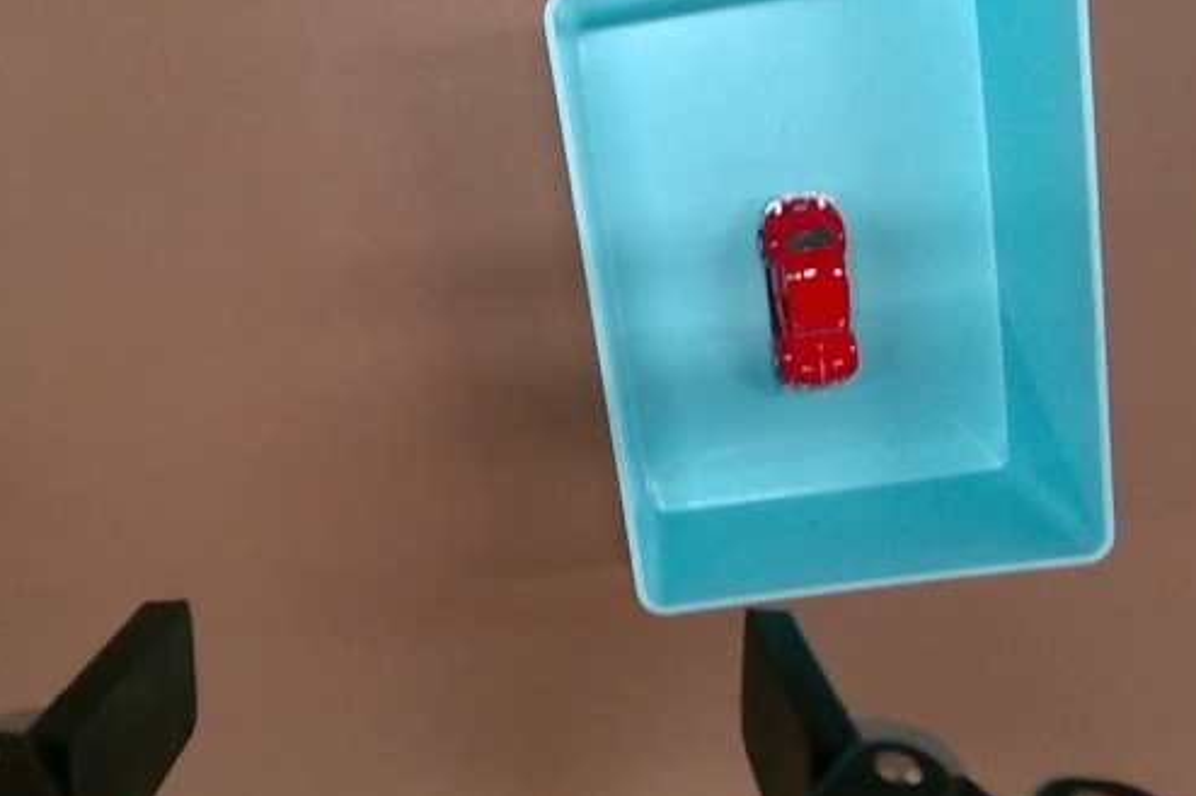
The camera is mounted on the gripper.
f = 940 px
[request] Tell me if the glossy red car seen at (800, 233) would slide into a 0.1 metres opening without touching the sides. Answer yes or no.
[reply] yes
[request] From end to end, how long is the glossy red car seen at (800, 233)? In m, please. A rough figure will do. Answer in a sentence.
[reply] It measures roughly 0.11 metres.
